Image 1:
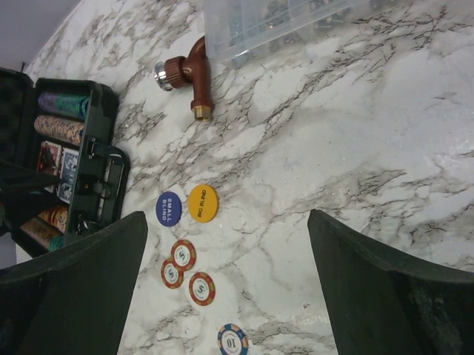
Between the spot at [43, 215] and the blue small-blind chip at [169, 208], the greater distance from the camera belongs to the spot at [43, 215].
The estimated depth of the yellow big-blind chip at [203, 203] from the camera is 35.8 centimetres.
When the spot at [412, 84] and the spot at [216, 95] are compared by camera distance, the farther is the spot at [216, 95].
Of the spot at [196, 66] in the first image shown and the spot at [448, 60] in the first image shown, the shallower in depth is the spot at [448, 60] in the first image shown.
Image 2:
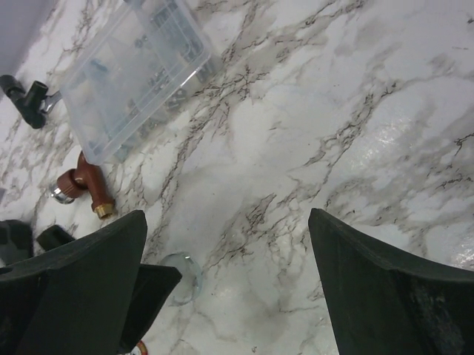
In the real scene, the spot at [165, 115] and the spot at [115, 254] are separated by 25.9 centimetres, point to point.
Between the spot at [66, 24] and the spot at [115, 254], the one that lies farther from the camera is the spot at [66, 24].
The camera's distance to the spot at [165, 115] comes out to 34.4 centimetres.
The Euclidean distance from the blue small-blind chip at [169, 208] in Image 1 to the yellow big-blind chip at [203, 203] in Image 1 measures 6.2 centimetres.
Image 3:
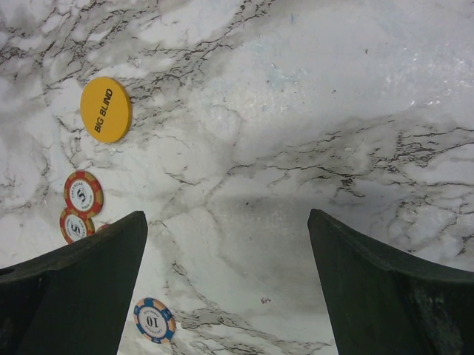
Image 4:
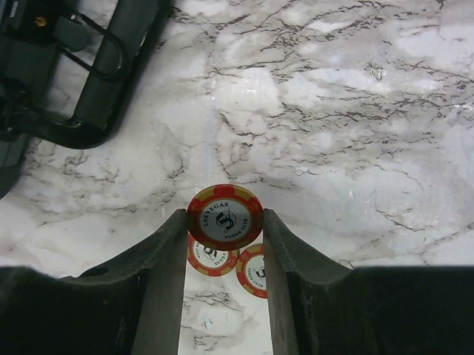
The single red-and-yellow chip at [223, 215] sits 14.5 centimetres from the camera.
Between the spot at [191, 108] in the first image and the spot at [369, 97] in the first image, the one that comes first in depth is the spot at [369, 97] in the first image.
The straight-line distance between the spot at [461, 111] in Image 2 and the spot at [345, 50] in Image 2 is 10.5 centimetres.
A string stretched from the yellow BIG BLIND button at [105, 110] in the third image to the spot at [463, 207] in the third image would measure 22.8 centimetres.
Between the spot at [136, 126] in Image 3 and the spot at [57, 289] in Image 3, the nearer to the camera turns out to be the spot at [57, 289] in Image 3.
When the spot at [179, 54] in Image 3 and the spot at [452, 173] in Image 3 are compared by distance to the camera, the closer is the spot at [452, 173] in Image 3.
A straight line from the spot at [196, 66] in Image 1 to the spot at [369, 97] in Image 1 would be 20.5 centimetres long.
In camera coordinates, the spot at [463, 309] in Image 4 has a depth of 3.1 centimetres.
